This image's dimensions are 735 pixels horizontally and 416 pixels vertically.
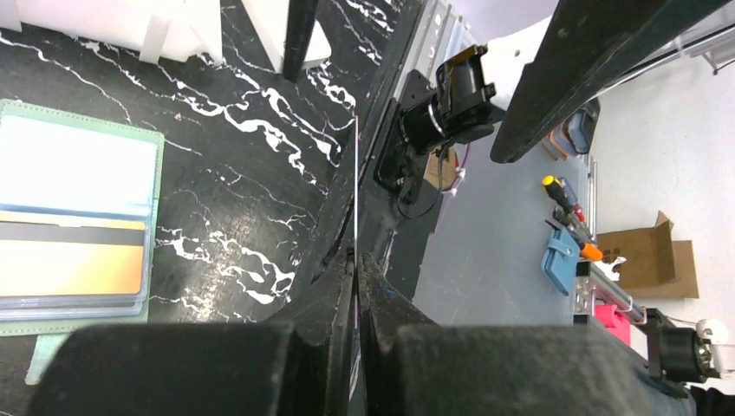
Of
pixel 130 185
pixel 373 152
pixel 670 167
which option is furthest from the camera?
pixel 670 167

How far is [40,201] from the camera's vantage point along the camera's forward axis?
0.829 feet

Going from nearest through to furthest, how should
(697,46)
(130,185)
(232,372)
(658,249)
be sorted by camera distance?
1. (232,372)
2. (130,185)
3. (697,46)
4. (658,249)

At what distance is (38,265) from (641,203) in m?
2.678

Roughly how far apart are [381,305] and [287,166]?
0.321 meters

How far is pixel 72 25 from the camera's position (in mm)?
284

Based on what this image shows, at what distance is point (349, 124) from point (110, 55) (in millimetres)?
245

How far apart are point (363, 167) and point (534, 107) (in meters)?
0.332

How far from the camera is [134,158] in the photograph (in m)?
0.295

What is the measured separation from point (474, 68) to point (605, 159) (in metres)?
2.585

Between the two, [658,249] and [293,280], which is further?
[658,249]

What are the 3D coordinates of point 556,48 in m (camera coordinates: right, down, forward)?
(0.065, -0.054, 0.123)

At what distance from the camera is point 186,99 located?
34.1cm

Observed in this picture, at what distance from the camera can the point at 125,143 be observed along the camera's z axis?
0.960ft

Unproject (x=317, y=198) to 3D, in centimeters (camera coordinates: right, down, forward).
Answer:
(-4.6, -1.4, 40.5)

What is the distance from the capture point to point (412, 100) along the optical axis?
0.528 metres

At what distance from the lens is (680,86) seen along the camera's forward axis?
2433 mm

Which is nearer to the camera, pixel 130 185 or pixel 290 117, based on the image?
pixel 130 185

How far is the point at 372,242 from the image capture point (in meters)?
0.440

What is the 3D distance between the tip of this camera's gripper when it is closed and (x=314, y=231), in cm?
25.0

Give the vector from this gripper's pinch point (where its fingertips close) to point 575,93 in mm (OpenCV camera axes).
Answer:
(69, -54, -35)

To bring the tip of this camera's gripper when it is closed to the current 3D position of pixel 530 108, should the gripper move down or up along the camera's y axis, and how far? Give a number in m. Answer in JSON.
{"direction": "up", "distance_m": 0.054}

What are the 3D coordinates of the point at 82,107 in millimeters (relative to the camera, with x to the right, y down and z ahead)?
(-218, -82, 290)

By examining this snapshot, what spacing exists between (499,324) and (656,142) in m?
2.491

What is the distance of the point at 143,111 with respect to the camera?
316 millimetres

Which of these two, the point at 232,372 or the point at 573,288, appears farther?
the point at 573,288

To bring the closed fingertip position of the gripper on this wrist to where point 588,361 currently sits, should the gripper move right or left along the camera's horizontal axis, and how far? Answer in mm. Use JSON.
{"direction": "right", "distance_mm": 22}
